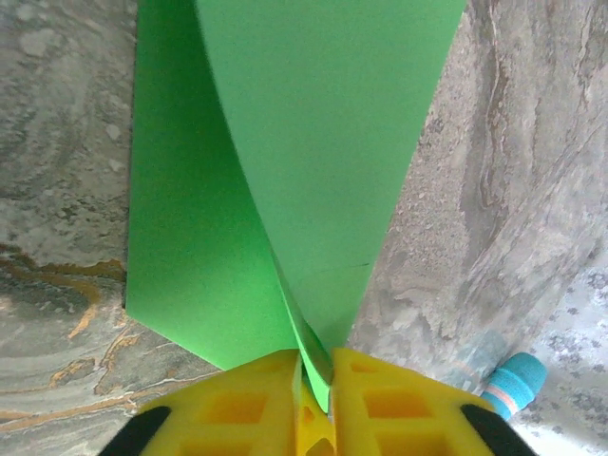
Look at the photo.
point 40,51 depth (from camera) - 0.062 metres
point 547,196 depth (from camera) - 0.276 metres
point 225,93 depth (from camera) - 0.080 metres
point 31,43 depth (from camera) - 0.061 metres
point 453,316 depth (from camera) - 0.257 metres
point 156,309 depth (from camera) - 0.097 metres
